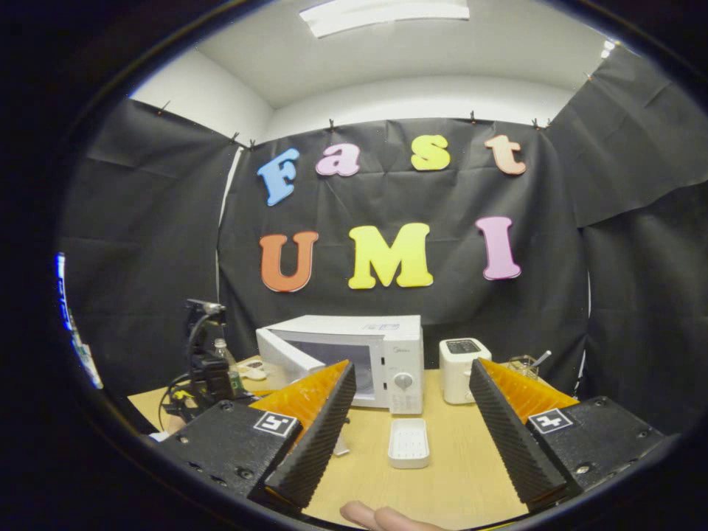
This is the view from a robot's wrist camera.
(1) How far does the surface at (459, 304) lie from the point of view of this shot? Tell me briefly.
Solution: Estimated at 851 millimeters.
(2) How far is the surface at (352, 298) away from the surface at (334, 172)? Tell me briefly.
Solution: They're about 687 millimeters apart.
(3) Depth of the surface at (589, 284) from the viewer? Tell me briefly.
Solution: 641 millimeters from the camera.
(4) Camera-to-surface at (498, 215) range? Tell me briefly.
Solution: 848 millimeters.
(5) what is distance of the surface at (477, 249) to the camera
Tell me briefly.
Solution: About 859 millimeters.
(6) How much is the distance from the surface at (423, 210) to the surface at (589, 284)? Tell me briefly.
Solution: Approximately 868 millimeters.
(7) Estimate how far the surface at (498, 215) lies from the surface at (477, 249) in the physical scene. Tell me briefly.
Solution: About 207 millimeters, straight-line.
(8) Estimate depth: the surface at (423, 210). Tell me briefly.
Solution: That's 968 millimeters.
